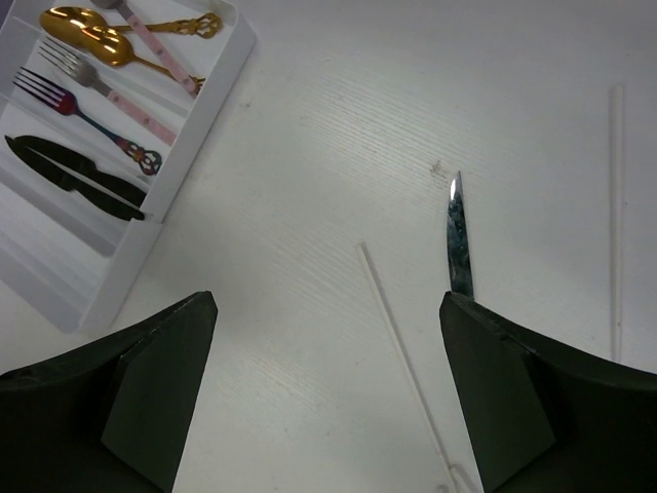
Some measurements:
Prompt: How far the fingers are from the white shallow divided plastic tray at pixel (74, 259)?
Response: about 15.5 in

